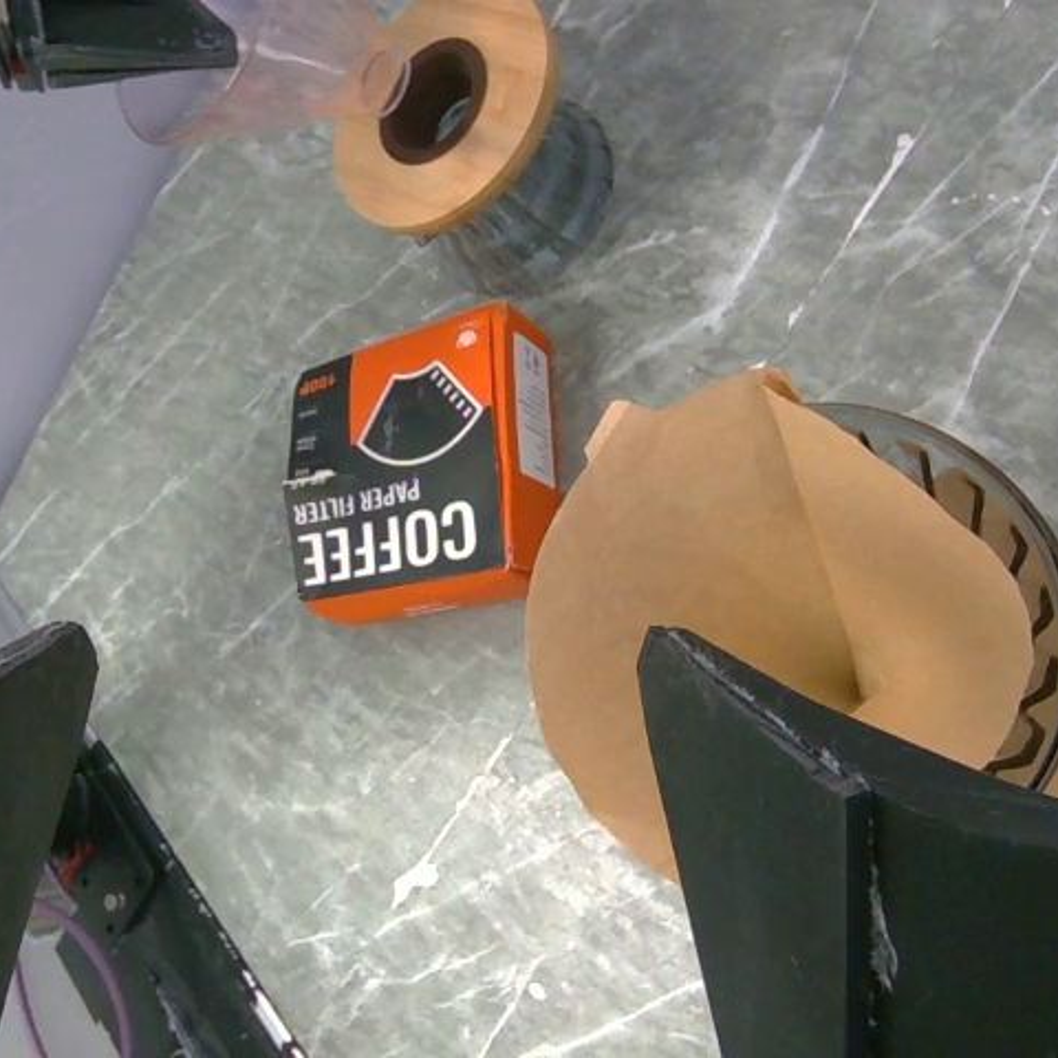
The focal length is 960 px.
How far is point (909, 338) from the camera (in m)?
0.40
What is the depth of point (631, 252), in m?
0.49
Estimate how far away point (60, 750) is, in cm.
13.7
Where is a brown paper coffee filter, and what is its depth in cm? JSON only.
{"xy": [746, 534], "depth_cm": 23.9}
